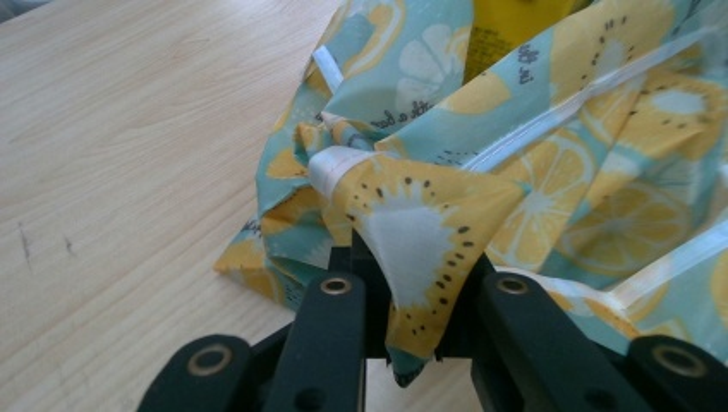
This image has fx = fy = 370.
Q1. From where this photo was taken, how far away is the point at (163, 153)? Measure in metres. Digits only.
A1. 0.240

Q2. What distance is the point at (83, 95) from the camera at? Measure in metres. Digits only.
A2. 0.282

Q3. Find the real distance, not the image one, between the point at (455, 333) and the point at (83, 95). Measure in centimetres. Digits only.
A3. 32.8

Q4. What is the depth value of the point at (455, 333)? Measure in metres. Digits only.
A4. 0.082

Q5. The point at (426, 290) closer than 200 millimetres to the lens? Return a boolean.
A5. True

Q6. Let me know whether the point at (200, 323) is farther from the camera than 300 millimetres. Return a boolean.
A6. False

